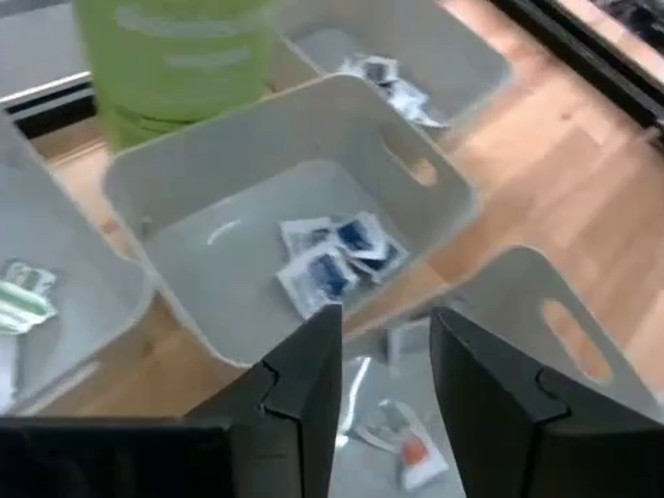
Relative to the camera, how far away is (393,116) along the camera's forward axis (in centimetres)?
31.7

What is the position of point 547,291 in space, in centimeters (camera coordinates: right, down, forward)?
(13.7, 2.7, 28.4)

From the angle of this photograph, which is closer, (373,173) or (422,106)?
(373,173)

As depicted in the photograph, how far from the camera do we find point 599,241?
41.7cm

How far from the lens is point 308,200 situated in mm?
354

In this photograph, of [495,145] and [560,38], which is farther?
[560,38]

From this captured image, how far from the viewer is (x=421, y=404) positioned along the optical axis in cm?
29.4

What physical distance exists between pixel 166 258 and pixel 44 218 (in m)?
0.080

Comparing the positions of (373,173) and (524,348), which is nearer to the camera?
(524,348)

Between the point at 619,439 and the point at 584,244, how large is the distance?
0.420 metres

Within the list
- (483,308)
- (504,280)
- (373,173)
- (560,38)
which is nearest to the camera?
(504,280)

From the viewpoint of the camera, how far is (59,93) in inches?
12.99

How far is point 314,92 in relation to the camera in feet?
1.026

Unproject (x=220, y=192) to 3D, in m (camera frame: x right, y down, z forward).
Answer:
(-0.079, -0.040, 0.326)

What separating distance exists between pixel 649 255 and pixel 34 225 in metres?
0.510

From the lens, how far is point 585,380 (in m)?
0.279

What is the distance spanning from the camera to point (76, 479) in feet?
0.118

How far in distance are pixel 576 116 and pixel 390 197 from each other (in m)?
0.302

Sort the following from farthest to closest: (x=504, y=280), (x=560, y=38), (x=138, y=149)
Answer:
(x=560, y=38), (x=504, y=280), (x=138, y=149)

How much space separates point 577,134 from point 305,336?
1.676ft

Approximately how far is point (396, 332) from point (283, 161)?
0.156m

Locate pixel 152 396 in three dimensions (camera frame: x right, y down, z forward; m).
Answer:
(-0.103, 0.084, 0.262)

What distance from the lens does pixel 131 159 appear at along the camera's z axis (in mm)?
248
